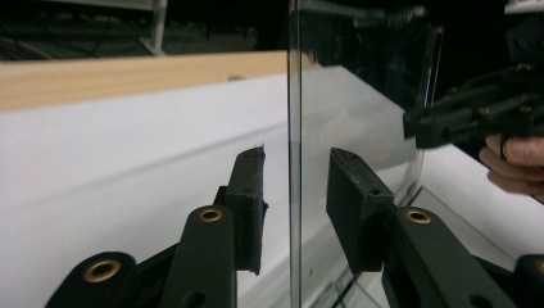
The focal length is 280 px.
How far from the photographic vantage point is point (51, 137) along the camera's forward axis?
7.65 inches

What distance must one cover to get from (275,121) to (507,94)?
0.21m

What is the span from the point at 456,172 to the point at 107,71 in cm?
46.7

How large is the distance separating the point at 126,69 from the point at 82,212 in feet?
0.69

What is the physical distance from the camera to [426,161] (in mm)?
383

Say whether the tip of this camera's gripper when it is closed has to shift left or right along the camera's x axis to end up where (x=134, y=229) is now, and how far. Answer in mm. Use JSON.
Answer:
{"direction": "left", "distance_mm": 94}

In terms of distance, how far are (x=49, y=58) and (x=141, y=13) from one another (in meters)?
0.64

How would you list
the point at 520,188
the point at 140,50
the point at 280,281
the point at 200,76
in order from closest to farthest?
the point at 280,281 < the point at 520,188 < the point at 200,76 < the point at 140,50

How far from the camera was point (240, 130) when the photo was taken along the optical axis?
282mm

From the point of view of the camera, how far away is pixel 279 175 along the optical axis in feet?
0.83

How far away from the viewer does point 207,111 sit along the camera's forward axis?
0.28m

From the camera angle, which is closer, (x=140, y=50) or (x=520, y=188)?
(x=520, y=188)

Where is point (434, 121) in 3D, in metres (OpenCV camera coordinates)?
(0.120, -0.024, 0.206)

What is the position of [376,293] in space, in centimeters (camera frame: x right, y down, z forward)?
(7.4, 9.9, 19.7)

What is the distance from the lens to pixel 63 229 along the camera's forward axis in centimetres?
15.5

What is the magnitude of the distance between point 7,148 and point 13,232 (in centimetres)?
6.5

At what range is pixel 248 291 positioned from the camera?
16.7cm

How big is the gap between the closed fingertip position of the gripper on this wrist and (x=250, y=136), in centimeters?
17.2

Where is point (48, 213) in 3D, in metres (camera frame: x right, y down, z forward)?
(-0.128, 0.034, 0.158)

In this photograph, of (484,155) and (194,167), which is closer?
(194,167)

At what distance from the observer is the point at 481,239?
29.9cm

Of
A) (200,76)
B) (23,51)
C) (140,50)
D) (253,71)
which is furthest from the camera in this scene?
(140,50)

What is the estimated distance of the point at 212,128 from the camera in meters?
0.27

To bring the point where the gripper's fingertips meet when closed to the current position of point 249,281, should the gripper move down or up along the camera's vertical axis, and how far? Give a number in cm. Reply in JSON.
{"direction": "down", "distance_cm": 7.2}

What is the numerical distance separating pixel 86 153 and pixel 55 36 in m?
1.65

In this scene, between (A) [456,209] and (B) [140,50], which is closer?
(A) [456,209]

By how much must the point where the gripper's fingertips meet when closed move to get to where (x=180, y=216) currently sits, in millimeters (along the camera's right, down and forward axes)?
(-72, 34, 74)
